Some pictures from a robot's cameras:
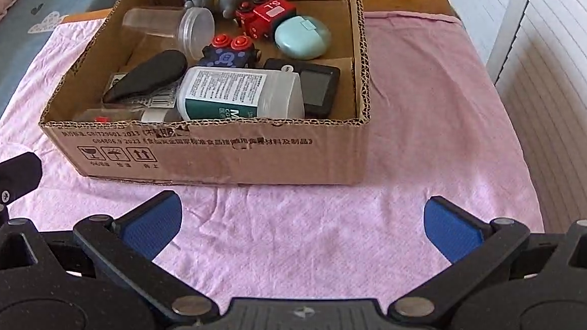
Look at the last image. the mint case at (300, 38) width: 5 cm
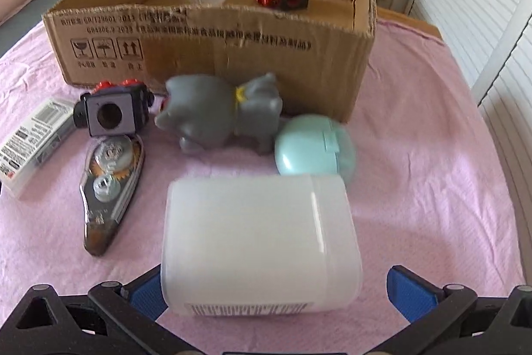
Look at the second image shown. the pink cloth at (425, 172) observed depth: 22 cm
